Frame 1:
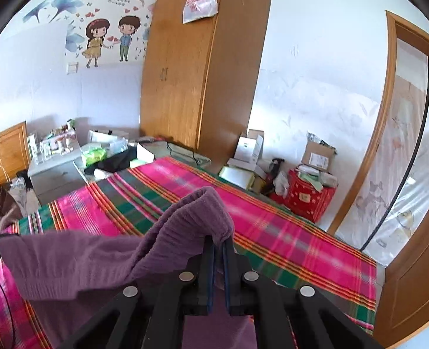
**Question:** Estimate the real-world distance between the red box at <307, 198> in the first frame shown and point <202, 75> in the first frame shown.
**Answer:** 973 mm

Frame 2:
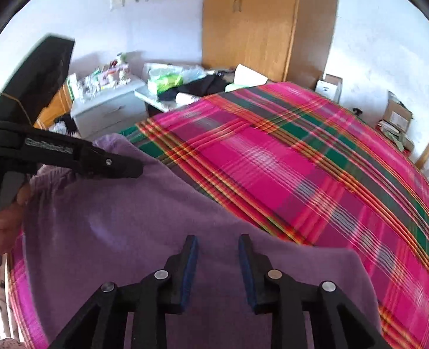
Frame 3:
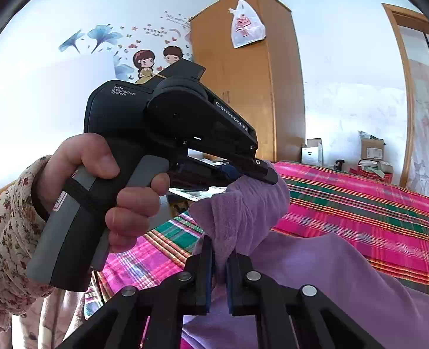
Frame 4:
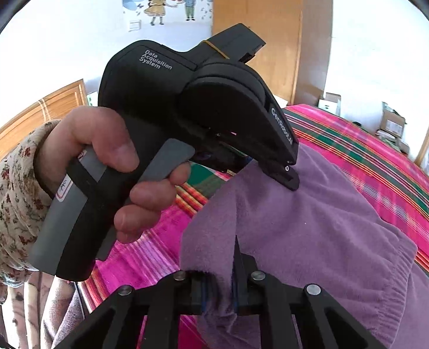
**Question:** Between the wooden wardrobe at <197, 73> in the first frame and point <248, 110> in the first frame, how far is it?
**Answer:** 575 mm

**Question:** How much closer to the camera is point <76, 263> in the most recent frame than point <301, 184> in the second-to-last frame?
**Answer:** 435 mm

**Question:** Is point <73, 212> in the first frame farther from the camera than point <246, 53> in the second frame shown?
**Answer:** no

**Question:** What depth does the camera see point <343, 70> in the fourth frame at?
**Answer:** 962 mm

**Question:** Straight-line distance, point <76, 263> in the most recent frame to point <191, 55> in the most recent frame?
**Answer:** 142 mm

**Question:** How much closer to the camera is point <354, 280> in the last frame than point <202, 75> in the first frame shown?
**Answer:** 857 mm

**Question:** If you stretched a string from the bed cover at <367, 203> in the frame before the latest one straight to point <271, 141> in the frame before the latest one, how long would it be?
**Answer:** 909 mm

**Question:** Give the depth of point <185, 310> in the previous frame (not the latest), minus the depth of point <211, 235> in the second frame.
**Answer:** -63 mm

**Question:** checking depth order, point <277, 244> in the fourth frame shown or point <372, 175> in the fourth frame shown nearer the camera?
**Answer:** point <277, 244> in the fourth frame shown

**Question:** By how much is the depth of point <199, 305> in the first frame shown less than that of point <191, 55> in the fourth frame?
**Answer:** 34 mm

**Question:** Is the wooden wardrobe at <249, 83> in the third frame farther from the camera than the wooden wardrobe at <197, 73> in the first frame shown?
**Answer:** yes

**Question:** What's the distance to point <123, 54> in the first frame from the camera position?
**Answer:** 1164 mm

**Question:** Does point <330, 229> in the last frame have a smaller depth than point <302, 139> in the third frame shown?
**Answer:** yes

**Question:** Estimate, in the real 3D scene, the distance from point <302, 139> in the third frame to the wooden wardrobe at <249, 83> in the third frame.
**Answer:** 698 mm

